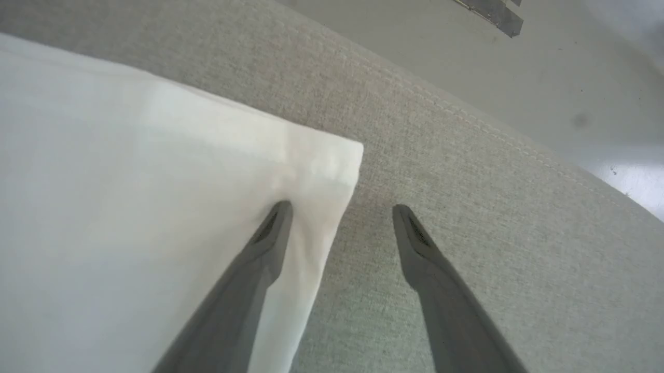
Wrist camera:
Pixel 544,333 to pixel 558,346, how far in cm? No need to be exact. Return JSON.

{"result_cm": 2}

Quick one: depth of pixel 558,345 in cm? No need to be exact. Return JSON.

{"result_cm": 13}

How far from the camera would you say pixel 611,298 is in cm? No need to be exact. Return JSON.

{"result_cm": 14}

